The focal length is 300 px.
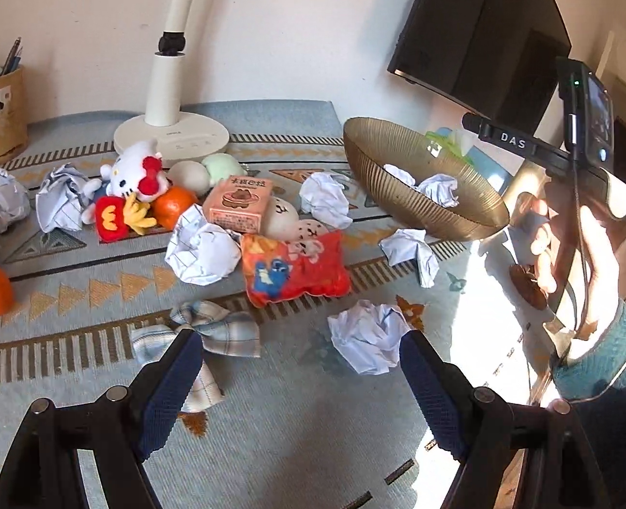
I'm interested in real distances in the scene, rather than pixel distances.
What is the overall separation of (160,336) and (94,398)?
0.201ft

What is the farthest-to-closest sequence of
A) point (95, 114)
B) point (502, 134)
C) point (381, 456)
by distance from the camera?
point (95, 114) → point (502, 134) → point (381, 456)

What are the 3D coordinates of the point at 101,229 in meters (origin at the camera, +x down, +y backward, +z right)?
(-0.020, -0.196, -0.171)

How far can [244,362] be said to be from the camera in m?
0.181

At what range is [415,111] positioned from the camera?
26.67 inches

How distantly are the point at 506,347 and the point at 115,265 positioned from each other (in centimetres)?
39.0

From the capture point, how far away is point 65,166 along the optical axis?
0.184 metres

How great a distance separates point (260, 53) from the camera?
404mm

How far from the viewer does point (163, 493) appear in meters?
0.105

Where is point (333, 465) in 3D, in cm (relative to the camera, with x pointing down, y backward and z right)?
(12.8, -14.8, 1.4)

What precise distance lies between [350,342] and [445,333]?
11.7cm

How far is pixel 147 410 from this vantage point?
0.061m

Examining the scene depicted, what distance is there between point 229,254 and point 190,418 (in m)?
0.113

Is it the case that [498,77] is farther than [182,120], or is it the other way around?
[498,77]

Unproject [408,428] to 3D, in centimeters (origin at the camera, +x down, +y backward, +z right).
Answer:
(12.5, -17.9, 7.0)

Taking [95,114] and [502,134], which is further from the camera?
[95,114]

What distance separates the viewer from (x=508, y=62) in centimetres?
54.3

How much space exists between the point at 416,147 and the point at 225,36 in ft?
1.213

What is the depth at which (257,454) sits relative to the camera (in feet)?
0.463

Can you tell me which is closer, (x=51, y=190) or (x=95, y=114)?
(x=51, y=190)

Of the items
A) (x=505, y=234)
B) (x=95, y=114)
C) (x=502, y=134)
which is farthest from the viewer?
(x=505, y=234)

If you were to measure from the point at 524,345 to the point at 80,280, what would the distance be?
45.7 centimetres

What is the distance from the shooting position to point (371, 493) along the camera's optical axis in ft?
0.455
